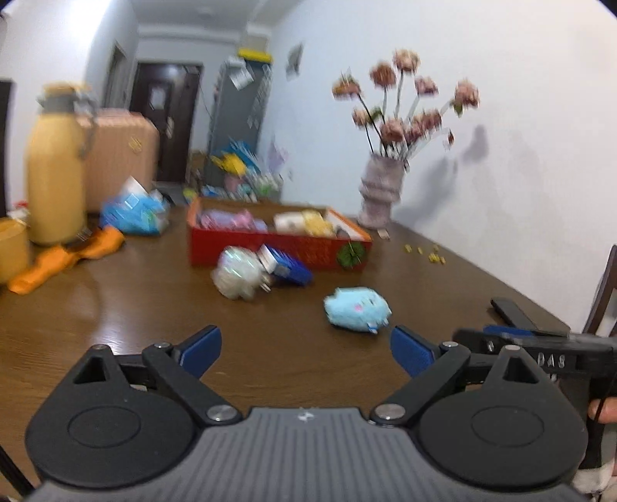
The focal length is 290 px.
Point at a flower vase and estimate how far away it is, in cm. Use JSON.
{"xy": [382, 180], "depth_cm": 83.4}
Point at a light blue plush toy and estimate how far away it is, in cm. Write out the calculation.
Pixel: (358, 309)
Opposite edges: (324, 304), (391, 313)
Size in pixels = √((391 − 324)² + (313 − 304)²) = 68 px
True size ≈ 9.1 cm
Distance = focal length × true size / size in pixels = 290 × 9.1 / 68 = 38.8 cm
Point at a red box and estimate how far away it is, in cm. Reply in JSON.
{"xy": [320, 253], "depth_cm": 50.4}
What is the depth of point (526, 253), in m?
0.613
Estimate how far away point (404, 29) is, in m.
0.946
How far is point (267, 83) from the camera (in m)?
2.794
